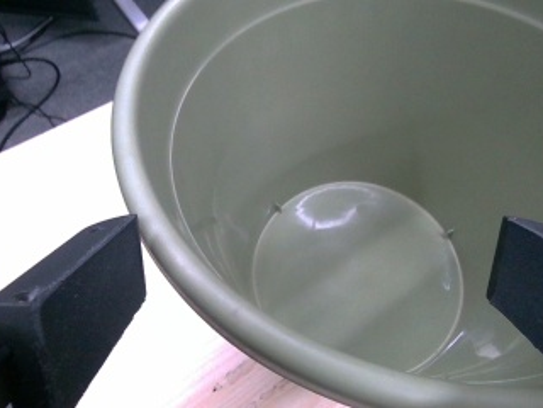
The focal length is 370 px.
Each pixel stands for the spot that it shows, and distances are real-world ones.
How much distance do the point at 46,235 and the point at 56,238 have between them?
0.011m

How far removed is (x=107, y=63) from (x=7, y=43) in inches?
19.71

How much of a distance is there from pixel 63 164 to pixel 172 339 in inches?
8.63

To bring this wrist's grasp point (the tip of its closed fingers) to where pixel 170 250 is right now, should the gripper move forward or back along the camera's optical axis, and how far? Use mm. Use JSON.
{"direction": "back", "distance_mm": 23}

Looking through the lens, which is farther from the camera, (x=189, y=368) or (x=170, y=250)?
(x=189, y=368)

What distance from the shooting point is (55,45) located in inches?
64.63

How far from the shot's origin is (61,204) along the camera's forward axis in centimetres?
35.1

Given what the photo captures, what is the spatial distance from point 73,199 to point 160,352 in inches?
6.84

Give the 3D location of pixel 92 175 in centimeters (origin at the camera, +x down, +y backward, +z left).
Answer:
(-2.7, -36.6, 17.5)

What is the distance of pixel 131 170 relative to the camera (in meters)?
0.102

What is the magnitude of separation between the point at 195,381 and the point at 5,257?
0.207 meters

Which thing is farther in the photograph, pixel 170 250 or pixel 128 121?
pixel 128 121

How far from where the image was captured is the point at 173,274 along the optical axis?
0.088 metres

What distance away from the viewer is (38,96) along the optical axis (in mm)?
1480

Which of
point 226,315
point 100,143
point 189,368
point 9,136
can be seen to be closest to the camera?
point 226,315

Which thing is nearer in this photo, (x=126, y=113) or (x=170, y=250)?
(x=170, y=250)

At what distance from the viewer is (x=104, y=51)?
159.0 centimetres

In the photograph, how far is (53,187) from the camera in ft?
1.186

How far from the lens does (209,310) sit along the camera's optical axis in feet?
0.274

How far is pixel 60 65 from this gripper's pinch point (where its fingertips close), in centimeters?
180.9

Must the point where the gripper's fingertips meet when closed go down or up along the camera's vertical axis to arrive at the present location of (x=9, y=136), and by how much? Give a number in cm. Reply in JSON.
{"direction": "up", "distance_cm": 25.4}

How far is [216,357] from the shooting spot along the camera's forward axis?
26.8 cm

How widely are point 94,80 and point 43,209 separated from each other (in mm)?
1354

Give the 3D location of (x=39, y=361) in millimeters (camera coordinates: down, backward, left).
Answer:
(24, -58, 36)

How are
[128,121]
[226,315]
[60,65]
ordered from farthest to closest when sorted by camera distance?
[60,65], [128,121], [226,315]

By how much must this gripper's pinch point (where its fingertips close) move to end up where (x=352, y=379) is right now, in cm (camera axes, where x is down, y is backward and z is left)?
(2.8, 4.0, -0.3)

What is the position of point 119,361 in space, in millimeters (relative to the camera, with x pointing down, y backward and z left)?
(115, -272, 111)
